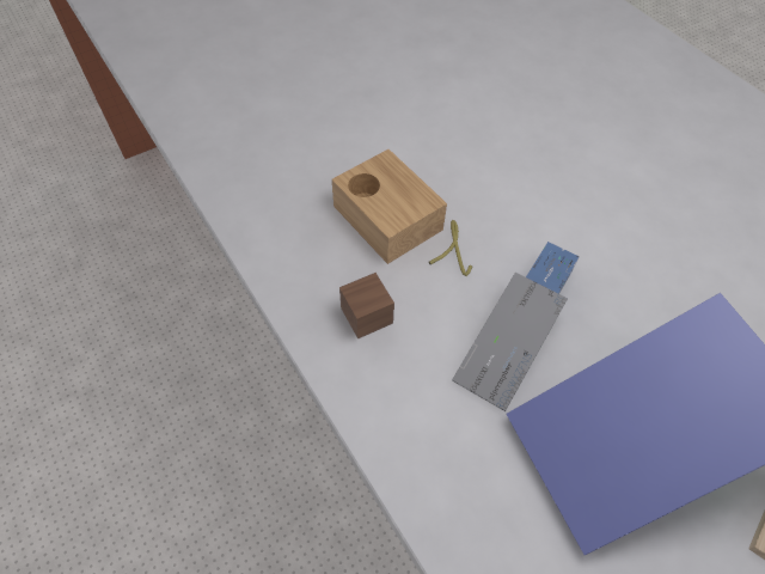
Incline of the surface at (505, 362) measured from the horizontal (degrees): 14°
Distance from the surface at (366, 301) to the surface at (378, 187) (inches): 7.4 in
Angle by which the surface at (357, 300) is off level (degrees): 0°
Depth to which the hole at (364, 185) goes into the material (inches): 1.5 in
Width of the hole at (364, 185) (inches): 1.7 in
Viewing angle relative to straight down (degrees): 33°
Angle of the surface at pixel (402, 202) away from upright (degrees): 90°
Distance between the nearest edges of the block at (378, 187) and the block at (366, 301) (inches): 1.9 in
